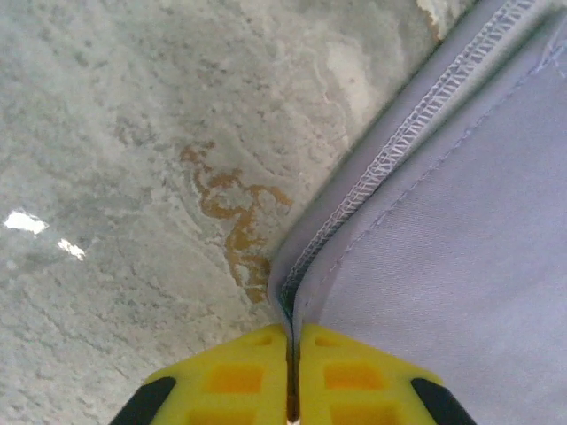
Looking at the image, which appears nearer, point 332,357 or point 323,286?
point 332,357

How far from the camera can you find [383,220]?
0.296 ft

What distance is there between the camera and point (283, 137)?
3.08 inches

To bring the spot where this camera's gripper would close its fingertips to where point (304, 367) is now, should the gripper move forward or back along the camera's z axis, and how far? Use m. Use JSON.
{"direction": "back", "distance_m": 0.026}

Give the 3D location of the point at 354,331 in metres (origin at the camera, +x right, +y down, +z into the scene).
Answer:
(0.020, 0.035, 0.102)

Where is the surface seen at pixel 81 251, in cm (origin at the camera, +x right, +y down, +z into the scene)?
(-4.6, 0.9, 7.6)

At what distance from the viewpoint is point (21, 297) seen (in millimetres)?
77

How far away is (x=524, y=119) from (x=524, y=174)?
0.050 feet

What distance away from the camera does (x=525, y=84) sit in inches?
3.34

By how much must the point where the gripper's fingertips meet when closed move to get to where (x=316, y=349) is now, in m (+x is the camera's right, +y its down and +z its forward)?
(0.005, -0.006, -0.019)

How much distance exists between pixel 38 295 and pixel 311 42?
0.269 feet

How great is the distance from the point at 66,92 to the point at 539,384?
174 mm

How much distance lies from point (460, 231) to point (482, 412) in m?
0.079

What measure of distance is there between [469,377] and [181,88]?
128 mm

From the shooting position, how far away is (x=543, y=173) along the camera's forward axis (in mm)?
95

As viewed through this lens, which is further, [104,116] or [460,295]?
[460,295]

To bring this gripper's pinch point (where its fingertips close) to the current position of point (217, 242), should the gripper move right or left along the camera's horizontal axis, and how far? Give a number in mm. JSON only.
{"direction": "left", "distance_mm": 18}

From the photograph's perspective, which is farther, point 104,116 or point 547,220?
point 547,220

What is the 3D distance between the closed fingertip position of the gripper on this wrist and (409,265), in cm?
3.9

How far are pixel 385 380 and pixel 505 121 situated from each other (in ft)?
0.230

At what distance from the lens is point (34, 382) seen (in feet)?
0.278

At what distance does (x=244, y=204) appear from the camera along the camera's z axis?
0.267 feet

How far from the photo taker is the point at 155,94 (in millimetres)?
69

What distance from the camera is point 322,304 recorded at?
0.095 meters

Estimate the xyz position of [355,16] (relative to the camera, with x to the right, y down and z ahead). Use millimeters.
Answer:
(14, -41, 73)
